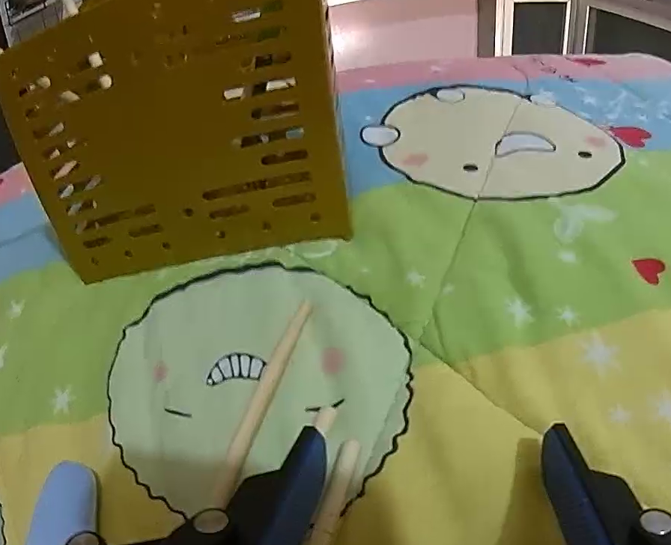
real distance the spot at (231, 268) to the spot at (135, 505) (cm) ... 11.1
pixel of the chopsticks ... (266, 389)
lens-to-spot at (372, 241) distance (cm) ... 20.1
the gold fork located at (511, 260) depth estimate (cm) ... Gold fork not found
